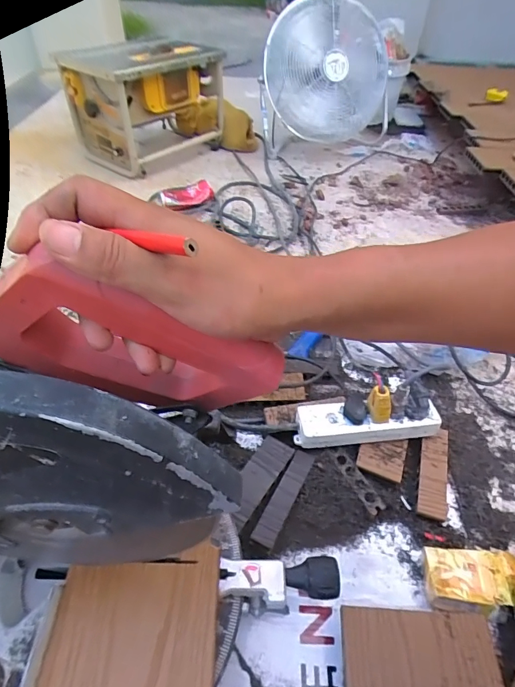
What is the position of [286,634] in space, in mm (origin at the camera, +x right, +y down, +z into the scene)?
(31, 310, 435)

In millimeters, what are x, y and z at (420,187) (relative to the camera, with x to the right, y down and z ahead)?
(475, -455, 1192)

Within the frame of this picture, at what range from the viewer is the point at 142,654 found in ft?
1.110

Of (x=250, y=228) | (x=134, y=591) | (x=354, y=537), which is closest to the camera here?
(x=134, y=591)

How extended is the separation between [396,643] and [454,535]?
0.561 ft

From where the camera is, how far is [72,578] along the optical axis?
372 millimetres

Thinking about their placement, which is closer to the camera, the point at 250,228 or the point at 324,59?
the point at 250,228

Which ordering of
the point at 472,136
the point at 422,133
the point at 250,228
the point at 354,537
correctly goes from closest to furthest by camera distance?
1. the point at 354,537
2. the point at 250,228
3. the point at 472,136
4. the point at 422,133

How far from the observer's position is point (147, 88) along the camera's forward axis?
3.464 ft

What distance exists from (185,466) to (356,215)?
988mm

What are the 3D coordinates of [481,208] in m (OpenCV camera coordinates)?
(0.617, -0.373, 1.126)

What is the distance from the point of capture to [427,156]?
132.8cm

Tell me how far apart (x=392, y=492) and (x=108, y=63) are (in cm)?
112.0

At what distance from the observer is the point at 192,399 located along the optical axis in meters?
0.308

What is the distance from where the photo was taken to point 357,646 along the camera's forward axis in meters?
0.392

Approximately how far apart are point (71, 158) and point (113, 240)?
1.239m

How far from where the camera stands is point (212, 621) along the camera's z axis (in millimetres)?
361

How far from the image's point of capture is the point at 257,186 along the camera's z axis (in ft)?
3.781

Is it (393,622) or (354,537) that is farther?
(354,537)

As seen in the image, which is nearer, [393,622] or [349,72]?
[393,622]

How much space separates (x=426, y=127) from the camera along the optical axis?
1540mm

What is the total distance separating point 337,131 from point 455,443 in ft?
3.472

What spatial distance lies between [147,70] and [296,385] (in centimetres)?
89.2
